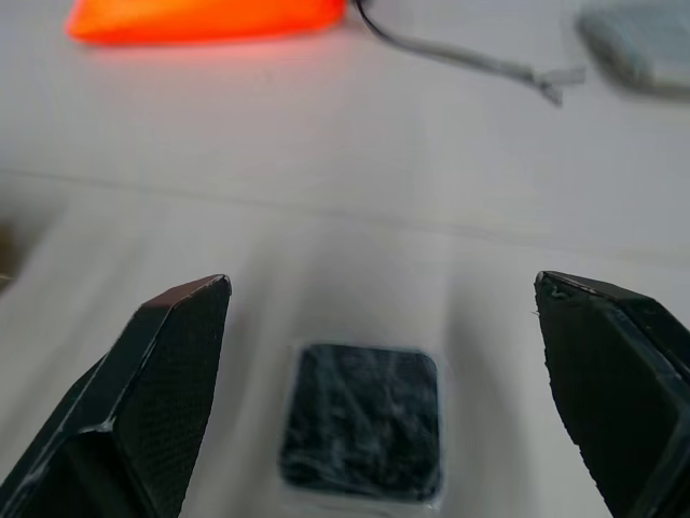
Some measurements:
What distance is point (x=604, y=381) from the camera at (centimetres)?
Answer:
7.0 cm.
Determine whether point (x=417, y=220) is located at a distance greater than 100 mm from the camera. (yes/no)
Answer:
Yes.
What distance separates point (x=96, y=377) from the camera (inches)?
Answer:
2.4 in.
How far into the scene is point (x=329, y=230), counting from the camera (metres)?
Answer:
0.194 m.
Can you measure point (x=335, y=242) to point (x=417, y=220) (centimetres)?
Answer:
4.1 cm.
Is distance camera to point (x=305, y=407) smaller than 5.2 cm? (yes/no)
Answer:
No.
